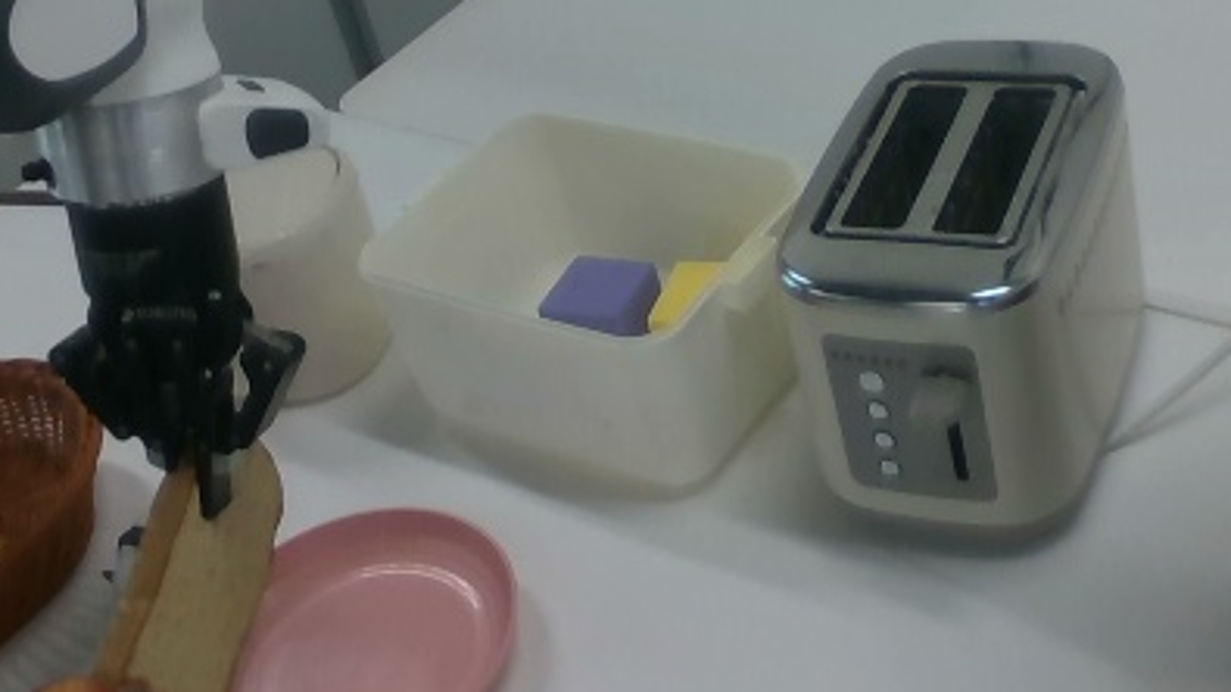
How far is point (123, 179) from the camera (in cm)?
86.8
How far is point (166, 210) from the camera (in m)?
0.890
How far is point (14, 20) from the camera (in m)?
0.764
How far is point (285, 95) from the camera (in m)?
0.913
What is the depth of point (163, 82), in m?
0.863
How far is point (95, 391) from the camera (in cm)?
95.0
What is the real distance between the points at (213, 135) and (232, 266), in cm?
7.4
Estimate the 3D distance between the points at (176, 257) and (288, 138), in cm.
7.7
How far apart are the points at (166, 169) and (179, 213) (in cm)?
2.6
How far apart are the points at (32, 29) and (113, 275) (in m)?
0.160
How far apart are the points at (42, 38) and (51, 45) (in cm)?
0.5
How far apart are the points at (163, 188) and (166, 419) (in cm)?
13.9
